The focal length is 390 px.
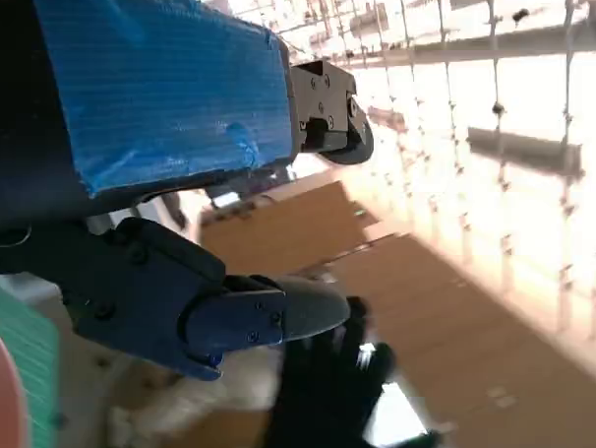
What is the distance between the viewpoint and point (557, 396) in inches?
85.03

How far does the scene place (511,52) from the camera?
8.606ft

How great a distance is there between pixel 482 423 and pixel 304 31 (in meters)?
4.51

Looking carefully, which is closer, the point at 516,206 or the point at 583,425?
the point at 583,425

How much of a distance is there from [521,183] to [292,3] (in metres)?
3.52

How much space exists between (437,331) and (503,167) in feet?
4.77

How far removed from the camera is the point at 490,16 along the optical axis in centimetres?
269.4

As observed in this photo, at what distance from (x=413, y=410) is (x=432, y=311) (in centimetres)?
83.8

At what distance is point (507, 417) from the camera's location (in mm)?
2105

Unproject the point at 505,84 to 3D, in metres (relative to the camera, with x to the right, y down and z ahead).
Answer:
(1.522, -1.027, 2.817)

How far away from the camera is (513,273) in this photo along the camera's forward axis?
3167 millimetres

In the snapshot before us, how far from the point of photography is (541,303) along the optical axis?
2.81 metres

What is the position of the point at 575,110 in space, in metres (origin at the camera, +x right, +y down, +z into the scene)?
(1.706, -0.694, 2.348)

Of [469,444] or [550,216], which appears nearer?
[469,444]

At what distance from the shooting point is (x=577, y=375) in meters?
2.25

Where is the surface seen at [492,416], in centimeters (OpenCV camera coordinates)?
(108.4, 107.6, 212.7)

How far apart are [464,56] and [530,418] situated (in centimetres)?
261.6

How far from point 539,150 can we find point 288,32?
330.9cm

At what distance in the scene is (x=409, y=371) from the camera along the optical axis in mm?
2493

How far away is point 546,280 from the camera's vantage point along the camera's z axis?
9.902 ft
